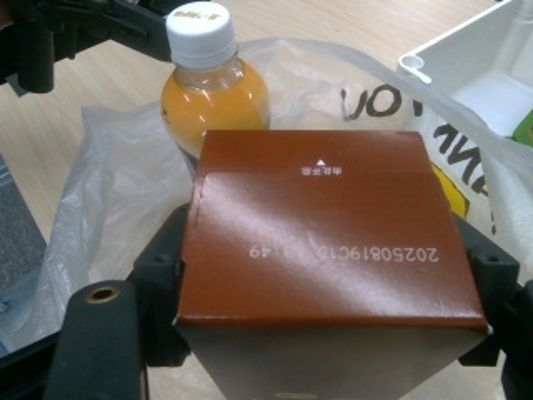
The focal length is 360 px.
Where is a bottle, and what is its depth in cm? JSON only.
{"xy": [210, 82], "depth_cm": 17.1}
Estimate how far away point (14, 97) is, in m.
0.40
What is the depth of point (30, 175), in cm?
33.3
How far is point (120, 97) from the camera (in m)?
0.39
